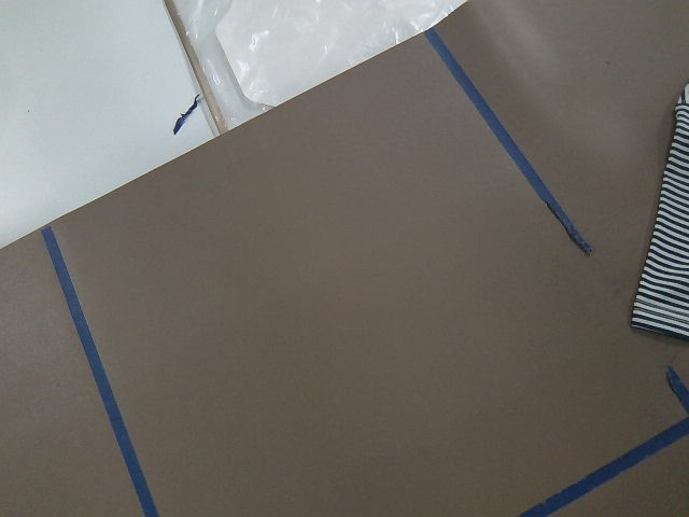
At what distance from the camera does the surface at (x=530, y=86) appear? Answer: around 45.3cm
Which has the larger distance to the camera, the surface at (x=65, y=95) or the surface at (x=418, y=383)? Answer: the surface at (x=65, y=95)
From this vantage point, how far off is the surface at (x=125, y=269)? Answer: around 44.5cm
Does the surface at (x=4, y=40) appear closer to the camera than the surface at (x=685, y=80) in this picture? (yes/no) Answer: no
Tell me the distance between the surface at (x=4, y=40) and the surface at (x=125, y=269). Answer: around 42.0cm
Say how far the surface at (x=418, y=383) is from the surface at (x=65, y=95). Answer: around 54.0cm
camera to the surface at (x=228, y=476) distance pls Answer: around 39.2cm
